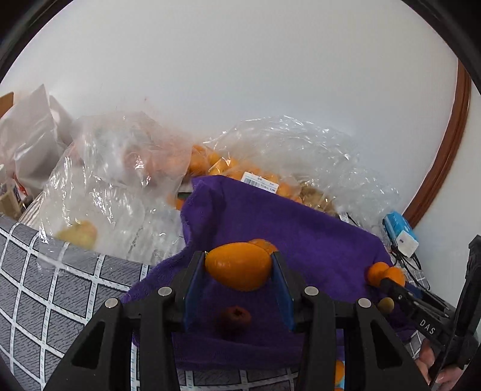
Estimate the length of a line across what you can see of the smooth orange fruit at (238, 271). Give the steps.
Actual span ≈ 2.9 cm
Edge pixels: (238, 242), (238, 290)
Span in pixels = 290 - 242 = 48 px
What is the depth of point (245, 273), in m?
0.101
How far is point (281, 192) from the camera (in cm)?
28.4
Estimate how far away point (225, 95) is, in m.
0.296
